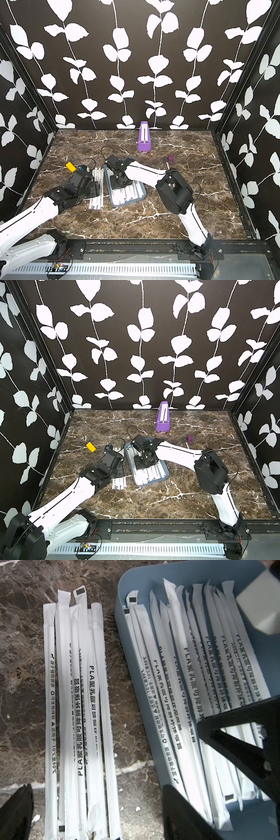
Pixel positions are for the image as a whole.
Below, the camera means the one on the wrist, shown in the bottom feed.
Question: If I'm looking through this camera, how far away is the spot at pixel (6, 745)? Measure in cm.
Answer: 15.2 cm.

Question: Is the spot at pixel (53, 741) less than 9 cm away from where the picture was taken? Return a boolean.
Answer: False

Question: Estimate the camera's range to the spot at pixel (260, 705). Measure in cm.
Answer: 13.1 cm.

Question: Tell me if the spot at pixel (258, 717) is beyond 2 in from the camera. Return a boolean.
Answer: True

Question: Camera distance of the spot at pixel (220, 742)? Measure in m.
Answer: 0.167 m.

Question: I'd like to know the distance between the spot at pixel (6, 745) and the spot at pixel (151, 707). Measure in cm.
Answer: 14.4 cm.

